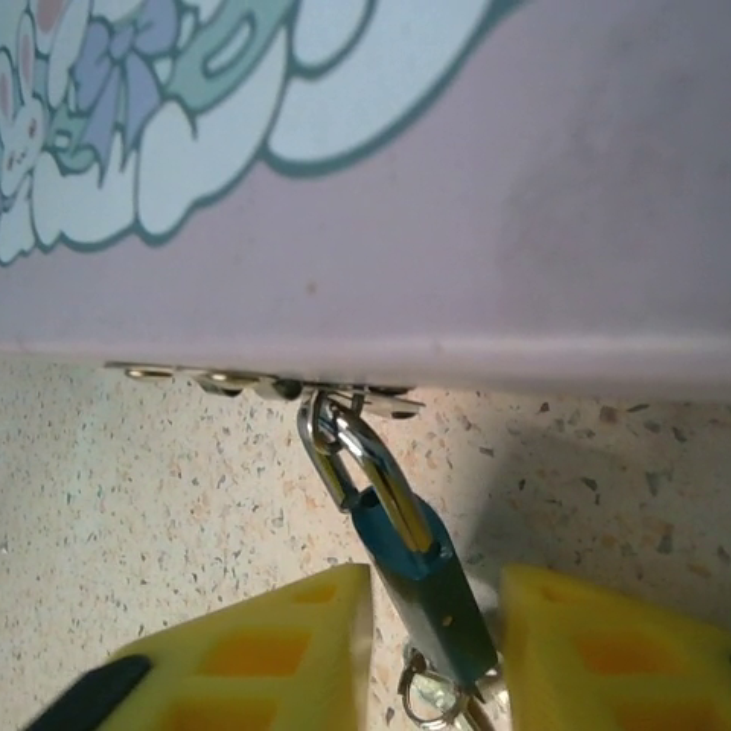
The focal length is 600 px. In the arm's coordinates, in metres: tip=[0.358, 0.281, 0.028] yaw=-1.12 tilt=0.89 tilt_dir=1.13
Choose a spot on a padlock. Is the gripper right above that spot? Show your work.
Padlock: pixel (422, 585)
Spot straight below the gripper: (435, 593)
Error right in the image ≈ 0.007 m, ignoring height (the point only appears left of the landing spot because of the viewpoint)
Error up in the image ≈ 0.003 m
Image right, in the arm's axes = (cos(yaw), sin(yaw)) = (cos(-1.12), sin(-1.12)) = (0.436, -0.900)
Image up, in the arm's axes = (-sin(yaw), cos(yaw)) = (0.900, 0.436)
Move = error right × image right + error up × image up = 0.007 × (0.436, -0.900) + 0.003 × (0.900, 0.436) = (0.006, -0.005) m
Target = tip + move = (0.358, 0.281) + (0.006, -0.005) = (0.364, 0.276) m
Length of the move = √(0.006² + (-0.005)²) = 0.008 m
Lined up (within 0.02 m)? 0.008 < 0.02, so yes
